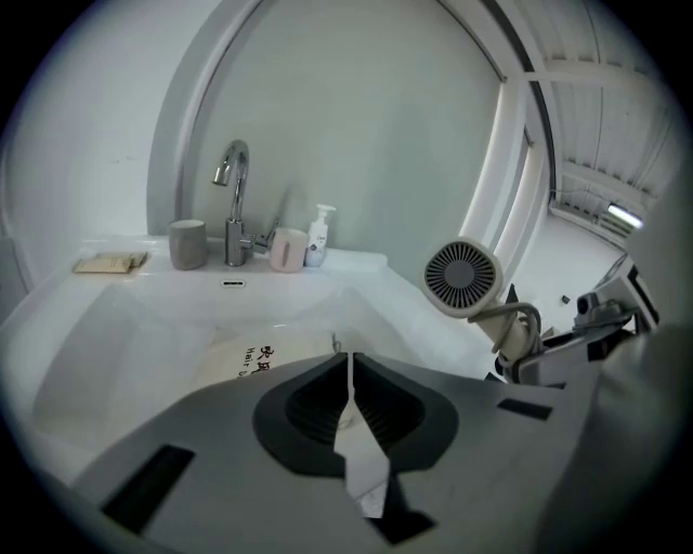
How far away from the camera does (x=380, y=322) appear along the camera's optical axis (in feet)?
1.16

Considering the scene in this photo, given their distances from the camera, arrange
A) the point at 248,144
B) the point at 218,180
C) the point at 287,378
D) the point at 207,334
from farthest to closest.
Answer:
the point at 248,144 > the point at 207,334 > the point at 218,180 > the point at 287,378

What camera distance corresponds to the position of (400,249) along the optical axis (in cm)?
86.7

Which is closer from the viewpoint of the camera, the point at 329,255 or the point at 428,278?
the point at 428,278

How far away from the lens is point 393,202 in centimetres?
71.0

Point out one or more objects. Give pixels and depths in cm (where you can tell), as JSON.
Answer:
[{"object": "small pump bottle", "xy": [318, 235], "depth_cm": 41.0}, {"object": "bag", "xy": [256, 351], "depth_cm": 26.9}, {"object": "chrome faucet", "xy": [235, 240], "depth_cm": 32.0}, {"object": "pink cup", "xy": [288, 251], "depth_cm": 35.4}, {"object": "grey cup", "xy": [188, 245]}]

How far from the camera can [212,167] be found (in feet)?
1.17

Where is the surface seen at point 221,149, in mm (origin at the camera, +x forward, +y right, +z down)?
(343, -390, -381)

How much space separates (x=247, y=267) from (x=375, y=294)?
1.096ft

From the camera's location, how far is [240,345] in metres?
0.28

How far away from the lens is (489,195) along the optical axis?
92.4cm

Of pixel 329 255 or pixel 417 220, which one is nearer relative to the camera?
pixel 329 255

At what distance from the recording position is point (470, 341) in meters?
0.32

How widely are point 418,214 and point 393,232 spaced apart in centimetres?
18.8

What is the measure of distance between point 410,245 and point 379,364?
2.928 ft

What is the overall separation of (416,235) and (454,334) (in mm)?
668

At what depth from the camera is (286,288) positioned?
0.39 m

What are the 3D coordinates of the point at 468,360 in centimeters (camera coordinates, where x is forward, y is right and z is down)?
(26.9, 24.2, 17.7)
